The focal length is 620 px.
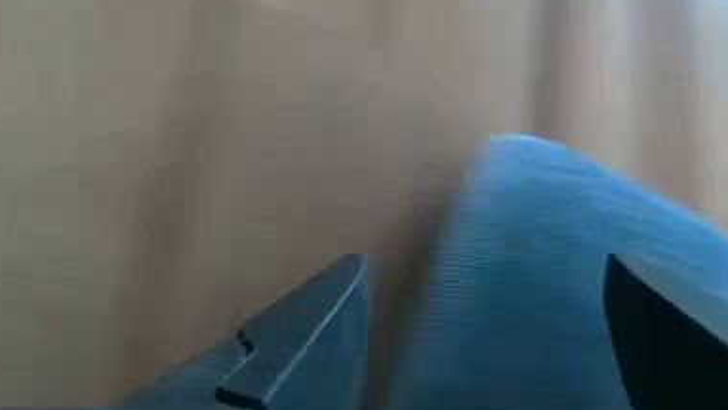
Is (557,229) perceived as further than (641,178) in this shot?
No

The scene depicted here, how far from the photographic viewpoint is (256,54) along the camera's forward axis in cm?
14.9

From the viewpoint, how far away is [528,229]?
14.6cm

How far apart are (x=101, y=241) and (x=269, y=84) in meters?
0.051

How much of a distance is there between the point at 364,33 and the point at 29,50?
76 mm

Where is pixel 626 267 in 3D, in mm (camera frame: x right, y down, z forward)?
(41, 10, 94)

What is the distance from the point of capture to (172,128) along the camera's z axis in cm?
13.9

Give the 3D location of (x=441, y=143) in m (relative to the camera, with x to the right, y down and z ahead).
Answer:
(0.022, -0.017, 0.169)

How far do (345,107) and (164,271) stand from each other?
0.058 m

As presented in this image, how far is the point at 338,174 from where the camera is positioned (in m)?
0.154

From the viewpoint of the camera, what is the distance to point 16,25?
0.128 meters

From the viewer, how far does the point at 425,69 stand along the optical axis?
0.170 m

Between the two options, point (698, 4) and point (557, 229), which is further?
point (698, 4)

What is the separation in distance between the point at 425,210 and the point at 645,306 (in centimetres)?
8.3

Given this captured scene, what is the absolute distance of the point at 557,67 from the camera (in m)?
0.194

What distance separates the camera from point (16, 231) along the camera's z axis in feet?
0.406

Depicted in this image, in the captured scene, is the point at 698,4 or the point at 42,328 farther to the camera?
the point at 698,4
